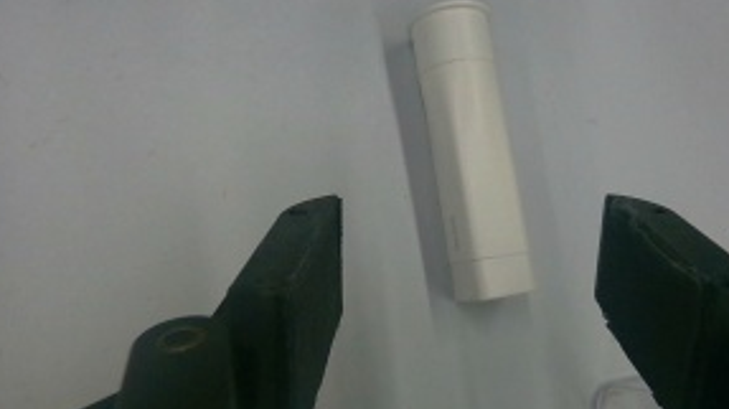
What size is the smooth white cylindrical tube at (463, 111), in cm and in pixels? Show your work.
Real size ≈ 8.7 cm
Edge pixels: (445, 4), (496, 299)
Apparent size = sqrt((496 - 445)^2 + (299 - 4)^2) = 299 px
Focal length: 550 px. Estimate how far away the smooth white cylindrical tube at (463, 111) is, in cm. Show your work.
Distance = focal length * real size / apparent size = 550 * 8.7 / 299 = 16.0 cm
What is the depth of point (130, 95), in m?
0.15
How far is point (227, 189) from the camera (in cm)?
15.6
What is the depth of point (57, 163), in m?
0.14
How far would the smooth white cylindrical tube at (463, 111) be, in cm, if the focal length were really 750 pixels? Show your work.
Distance = focal length * real size / apparent size = 750 * 8.7 / 299 = 21.8 cm
